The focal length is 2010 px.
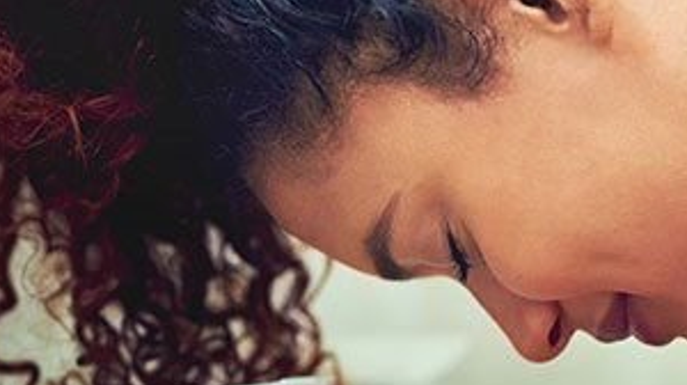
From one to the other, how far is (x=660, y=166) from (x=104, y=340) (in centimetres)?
44

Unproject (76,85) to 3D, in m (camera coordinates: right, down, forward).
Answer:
(-0.13, -0.05, 1.02)

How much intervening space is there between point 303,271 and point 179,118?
1.01 feet

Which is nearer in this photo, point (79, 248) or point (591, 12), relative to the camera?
point (591, 12)

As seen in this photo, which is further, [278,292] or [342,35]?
[278,292]

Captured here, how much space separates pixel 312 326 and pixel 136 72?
38 centimetres

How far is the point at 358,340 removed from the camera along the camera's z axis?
4.93 feet

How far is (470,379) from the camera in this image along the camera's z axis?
1491 millimetres

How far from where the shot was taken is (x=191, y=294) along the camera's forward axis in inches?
49.9

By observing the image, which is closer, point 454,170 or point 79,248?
point 454,170

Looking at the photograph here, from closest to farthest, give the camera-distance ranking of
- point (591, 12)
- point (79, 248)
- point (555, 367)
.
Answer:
point (591, 12) < point (79, 248) < point (555, 367)

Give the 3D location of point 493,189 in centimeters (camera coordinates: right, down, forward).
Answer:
(7, 0, 96)

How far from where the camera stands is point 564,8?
2.98 feet

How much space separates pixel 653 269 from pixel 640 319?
0.07 m

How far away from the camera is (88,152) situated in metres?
1.04

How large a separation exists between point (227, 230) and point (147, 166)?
137 millimetres

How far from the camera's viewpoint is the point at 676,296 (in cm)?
101

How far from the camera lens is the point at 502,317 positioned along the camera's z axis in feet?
3.45

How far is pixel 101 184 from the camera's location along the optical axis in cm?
109

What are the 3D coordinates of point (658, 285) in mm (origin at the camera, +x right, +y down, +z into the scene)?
(157, 46, 996)

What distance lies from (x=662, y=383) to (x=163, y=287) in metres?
0.40

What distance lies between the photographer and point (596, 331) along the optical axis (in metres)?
1.06

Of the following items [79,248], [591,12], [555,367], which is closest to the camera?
[591,12]
